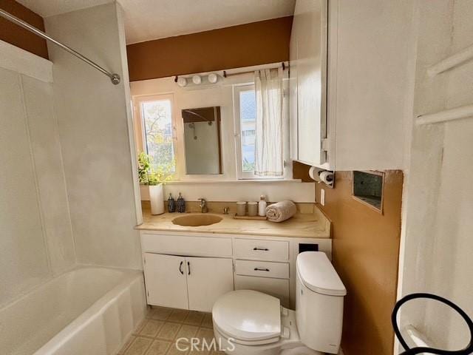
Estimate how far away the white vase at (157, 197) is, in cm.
199.6
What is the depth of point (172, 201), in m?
2.08
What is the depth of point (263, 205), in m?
1.84
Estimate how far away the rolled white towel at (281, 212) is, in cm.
165.3
